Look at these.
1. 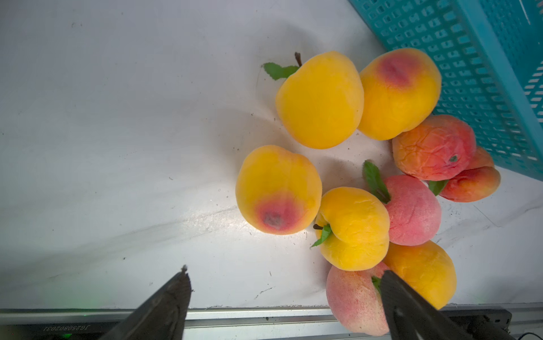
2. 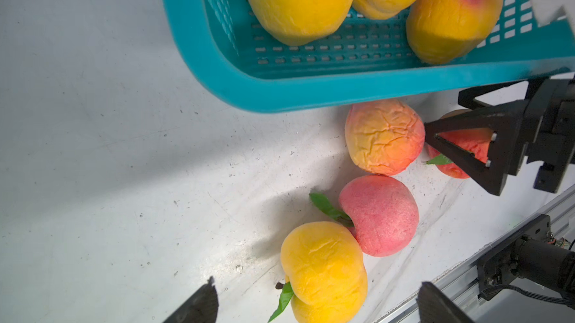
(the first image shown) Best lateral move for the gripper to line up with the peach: right.
